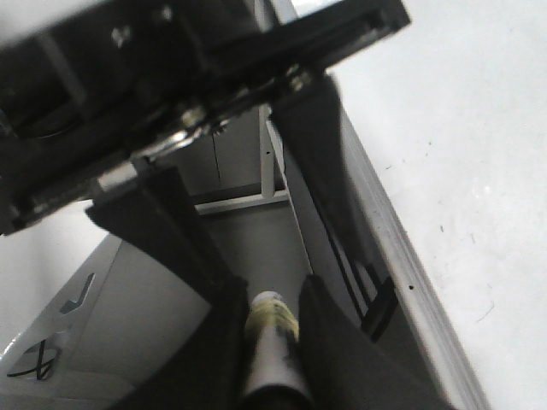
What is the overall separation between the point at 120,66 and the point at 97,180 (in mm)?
39

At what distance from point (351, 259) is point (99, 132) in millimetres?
100

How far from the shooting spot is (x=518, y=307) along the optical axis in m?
0.215

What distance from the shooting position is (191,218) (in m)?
0.155

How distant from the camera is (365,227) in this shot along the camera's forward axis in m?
0.298

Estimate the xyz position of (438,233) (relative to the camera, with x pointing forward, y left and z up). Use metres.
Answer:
(0.257, -0.098, -0.023)

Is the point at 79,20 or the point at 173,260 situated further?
the point at 173,260

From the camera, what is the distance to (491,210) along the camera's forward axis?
24.0 centimetres

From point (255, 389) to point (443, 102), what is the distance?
0.259 meters

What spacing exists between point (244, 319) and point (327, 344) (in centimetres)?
2.2

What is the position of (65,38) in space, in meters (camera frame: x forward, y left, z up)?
(0.128, 0.064, 0.048)

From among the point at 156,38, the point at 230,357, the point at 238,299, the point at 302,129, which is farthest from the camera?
the point at 302,129

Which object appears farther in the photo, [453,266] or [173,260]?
[453,266]

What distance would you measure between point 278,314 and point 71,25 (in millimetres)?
105

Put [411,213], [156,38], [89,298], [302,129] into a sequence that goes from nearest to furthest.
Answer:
[156,38]
[302,129]
[411,213]
[89,298]

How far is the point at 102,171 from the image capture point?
136mm

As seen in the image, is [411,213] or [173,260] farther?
[411,213]

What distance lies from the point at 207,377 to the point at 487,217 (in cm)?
21.7

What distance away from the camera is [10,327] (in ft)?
1.266

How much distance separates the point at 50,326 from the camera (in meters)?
0.424

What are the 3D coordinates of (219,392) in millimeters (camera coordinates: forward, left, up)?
(64, 9, -30)

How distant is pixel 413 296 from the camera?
25.1cm

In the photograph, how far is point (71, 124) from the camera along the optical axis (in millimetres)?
149
